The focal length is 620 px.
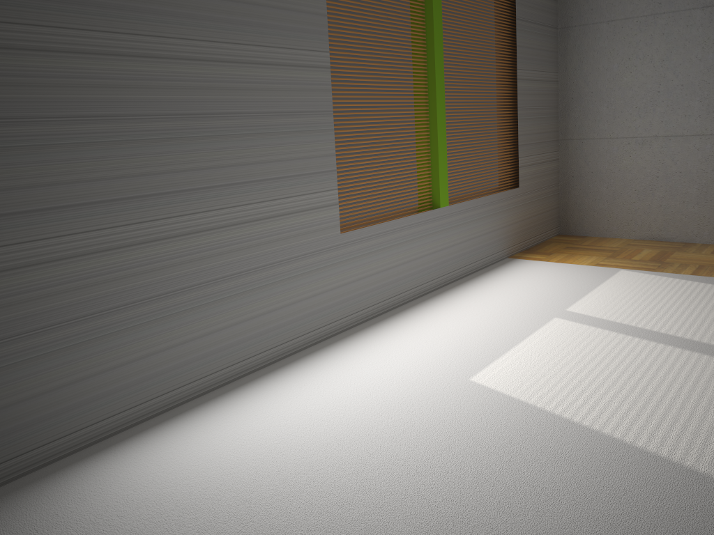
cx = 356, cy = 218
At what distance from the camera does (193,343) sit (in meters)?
3.18

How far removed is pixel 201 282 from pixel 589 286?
3.15m

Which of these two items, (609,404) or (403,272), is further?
(403,272)

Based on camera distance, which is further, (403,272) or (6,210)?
(403,272)

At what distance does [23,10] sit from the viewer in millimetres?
2460

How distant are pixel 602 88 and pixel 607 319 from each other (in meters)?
3.39

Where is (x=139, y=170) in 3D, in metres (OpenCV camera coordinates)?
(-1.02, -0.23, 2.90)

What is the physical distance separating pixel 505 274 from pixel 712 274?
165 centimetres

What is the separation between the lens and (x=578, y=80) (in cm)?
675

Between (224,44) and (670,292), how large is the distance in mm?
3653

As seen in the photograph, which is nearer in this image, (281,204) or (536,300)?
(281,204)

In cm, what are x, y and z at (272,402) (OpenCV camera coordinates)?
(-42, 93, 312)

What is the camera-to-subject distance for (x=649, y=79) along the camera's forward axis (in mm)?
6305

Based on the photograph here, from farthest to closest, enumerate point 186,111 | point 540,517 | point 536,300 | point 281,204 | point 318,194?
point 536,300 → point 318,194 → point 281,204 → point 186,111 → point 540,517

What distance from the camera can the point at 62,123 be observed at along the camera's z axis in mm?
2602

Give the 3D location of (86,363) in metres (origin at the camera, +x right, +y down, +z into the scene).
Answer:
(-1.20, 0.64, 2.74)

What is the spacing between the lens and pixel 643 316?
4100 mm

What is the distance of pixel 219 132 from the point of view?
10.7ft

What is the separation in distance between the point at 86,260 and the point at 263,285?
107cm

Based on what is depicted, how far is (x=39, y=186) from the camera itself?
2.54m

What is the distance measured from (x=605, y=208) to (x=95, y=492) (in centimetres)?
588

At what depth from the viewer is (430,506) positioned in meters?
2.20

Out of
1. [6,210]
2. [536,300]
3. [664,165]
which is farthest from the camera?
[664,165]
